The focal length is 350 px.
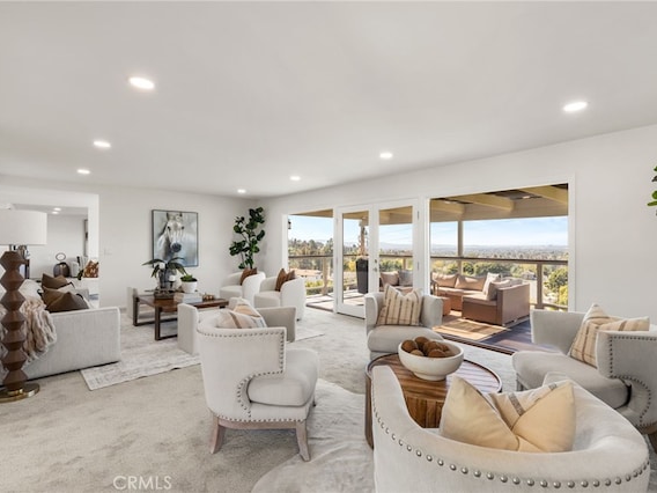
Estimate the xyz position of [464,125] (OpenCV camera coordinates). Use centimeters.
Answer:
(124, -110, 308)

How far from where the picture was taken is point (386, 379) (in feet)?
4.08

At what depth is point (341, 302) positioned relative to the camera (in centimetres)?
622

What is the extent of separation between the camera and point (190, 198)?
24.0ft

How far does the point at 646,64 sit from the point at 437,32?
1.36 meters

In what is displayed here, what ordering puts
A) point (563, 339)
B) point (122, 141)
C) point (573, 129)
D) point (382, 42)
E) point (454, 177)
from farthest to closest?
point (454, 177)
point (122, 141)
point (573, 129)
point (563, 339)
point (382, 42)

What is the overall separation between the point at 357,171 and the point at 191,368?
10.9 feet

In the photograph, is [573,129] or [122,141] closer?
[573,129]

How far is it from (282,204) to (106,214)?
321 centimetres

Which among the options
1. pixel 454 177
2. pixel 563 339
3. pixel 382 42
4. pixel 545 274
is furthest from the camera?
pixel 545 274

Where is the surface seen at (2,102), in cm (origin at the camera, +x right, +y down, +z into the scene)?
(-250, -111, 277)

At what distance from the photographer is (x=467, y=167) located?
433 cm

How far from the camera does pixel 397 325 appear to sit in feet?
11.0

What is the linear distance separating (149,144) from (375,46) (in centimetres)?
294

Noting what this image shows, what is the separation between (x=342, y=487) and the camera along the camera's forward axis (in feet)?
5.76

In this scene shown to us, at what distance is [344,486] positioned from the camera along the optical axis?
176 cm

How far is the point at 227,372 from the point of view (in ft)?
6.61

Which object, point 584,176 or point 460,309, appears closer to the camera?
point 584,176

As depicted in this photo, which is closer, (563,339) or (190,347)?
(563,339)

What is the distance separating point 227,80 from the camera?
2.34 meters

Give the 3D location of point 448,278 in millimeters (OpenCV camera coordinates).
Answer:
(2422, 639, 6847)

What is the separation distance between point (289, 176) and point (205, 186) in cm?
199

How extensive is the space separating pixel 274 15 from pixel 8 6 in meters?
1.22
